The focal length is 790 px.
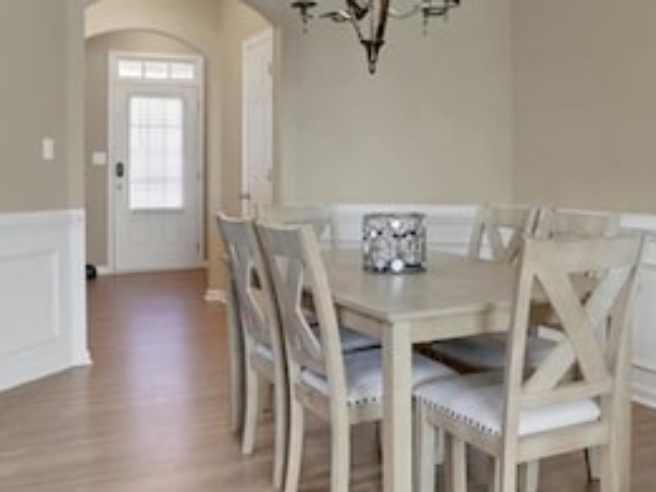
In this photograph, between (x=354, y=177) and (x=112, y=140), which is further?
(x=112, y=140)

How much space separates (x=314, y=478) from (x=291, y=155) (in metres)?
2.53

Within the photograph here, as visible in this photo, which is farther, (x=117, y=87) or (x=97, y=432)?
(x=117, y=87)

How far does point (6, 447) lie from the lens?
3.53 m

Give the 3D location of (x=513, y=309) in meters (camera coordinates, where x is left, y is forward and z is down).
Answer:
(-0.52, 2.16, 0.17)

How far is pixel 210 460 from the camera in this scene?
3.26 metres

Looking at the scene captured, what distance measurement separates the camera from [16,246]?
4424 millimetres

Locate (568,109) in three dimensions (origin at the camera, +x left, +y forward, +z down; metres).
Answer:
(-1.35, 4.26, -0.76)

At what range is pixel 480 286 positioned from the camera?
2631 millimetres

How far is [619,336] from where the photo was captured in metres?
2.32

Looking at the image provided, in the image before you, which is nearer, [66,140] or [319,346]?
[319,346]

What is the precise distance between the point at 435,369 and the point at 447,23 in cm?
291

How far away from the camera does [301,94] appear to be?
5109 mm

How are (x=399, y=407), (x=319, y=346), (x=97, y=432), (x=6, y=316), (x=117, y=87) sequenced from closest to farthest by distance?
(x=399, y=407)
(x=319, y=346)
(x=97, y=432)
(x=6, y=316)
(x=117, y=87)

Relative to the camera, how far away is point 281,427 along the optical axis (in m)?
2.95

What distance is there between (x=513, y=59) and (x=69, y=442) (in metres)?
3.17

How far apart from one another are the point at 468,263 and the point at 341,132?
7.01 ft

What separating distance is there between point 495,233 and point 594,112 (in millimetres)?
996

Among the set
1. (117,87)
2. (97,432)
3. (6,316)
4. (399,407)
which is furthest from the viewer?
(117,87)

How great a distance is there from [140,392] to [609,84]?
288cm

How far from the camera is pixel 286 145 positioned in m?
5.14

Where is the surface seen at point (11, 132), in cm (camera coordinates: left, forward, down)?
(164, 436, -61)

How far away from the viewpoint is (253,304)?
3.09 metres
